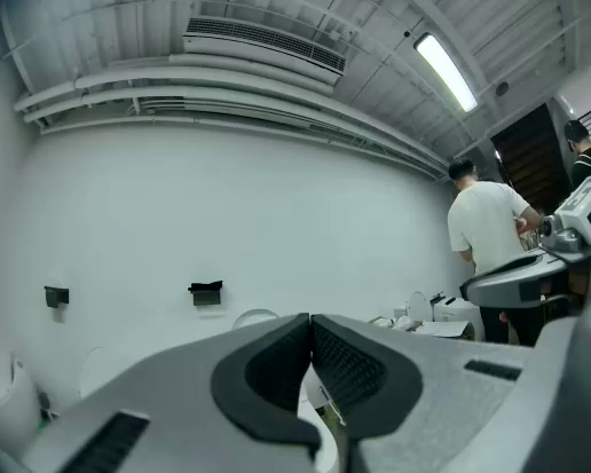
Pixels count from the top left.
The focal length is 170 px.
Between the surface at 433,259 and the surface at 278,159, which is nearer the lens? Answer: The surface at 278,159.
I'm wondering how far the surface at 387,255 is from the surface at 412,314. Answer: 0.66 meters.
Between the surface at 166,312 and the surface at 433,259, how far is it? Answer: 3.05 meters.
Tell me whether the surface at 412,314 is closer to the camera than the surface at 205,96. Answer: No.
From where the camera stands, is the surface at 387,255 or the surface at 310,229 closer? Answer: The surface at 310,229.
How far off is the surface at 166,312 from whoever took this picture? Answer: 0.93 meters.
Could you tell me how far apart the surface at 278,159 and the surface at 310,229 really are? Answer: 0.76 meters.
